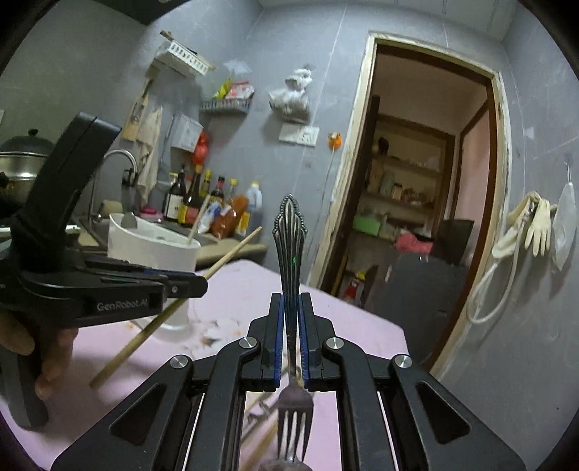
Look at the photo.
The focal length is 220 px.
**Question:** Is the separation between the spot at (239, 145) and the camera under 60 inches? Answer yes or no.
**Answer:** yes

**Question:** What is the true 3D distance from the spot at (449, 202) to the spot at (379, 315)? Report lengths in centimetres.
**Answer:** 130.1 centimetres

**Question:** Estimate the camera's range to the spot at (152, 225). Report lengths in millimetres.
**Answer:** 304 millimetres

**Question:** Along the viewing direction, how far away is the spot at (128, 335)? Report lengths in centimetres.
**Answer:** 21.3 centimetres

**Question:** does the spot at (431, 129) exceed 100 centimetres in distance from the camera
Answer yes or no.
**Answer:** yes

